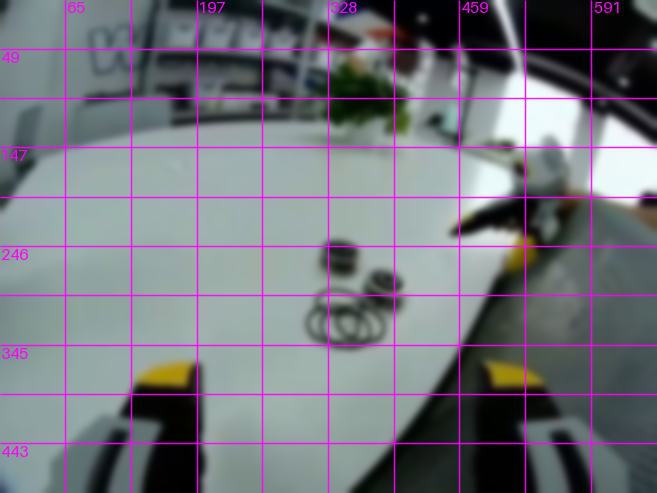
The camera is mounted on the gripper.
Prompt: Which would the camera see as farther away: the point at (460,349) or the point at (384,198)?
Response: The point at (384,198)

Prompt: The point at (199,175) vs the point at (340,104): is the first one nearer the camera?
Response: Yep

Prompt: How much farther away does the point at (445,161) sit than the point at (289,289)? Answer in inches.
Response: 33.2 inches

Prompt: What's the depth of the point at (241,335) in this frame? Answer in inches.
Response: 7.6 inches

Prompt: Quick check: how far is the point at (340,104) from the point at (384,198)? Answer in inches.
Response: 21.4 inches

